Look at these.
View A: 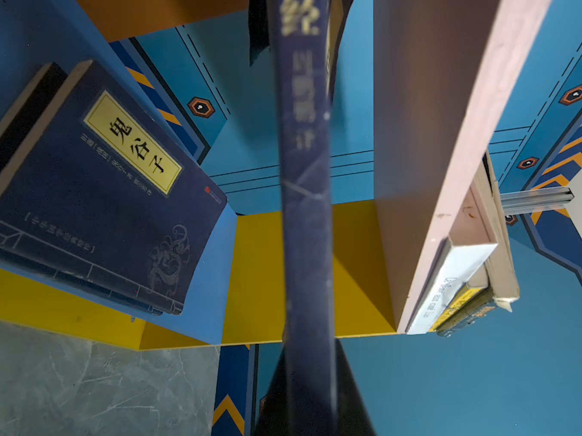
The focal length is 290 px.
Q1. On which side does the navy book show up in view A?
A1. left

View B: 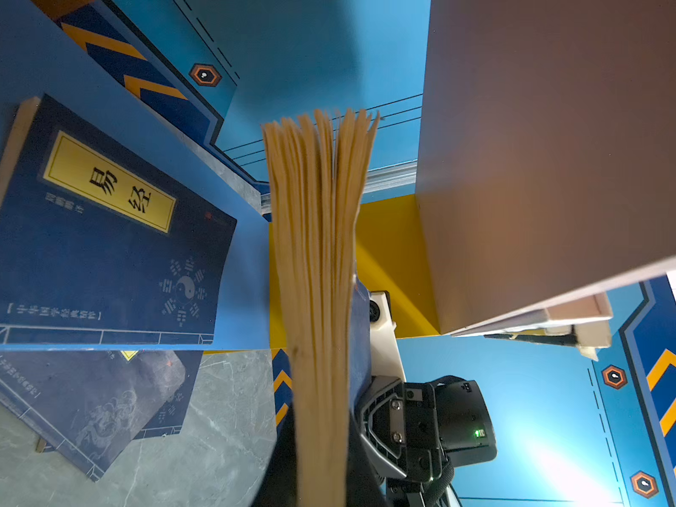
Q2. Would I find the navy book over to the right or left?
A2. left

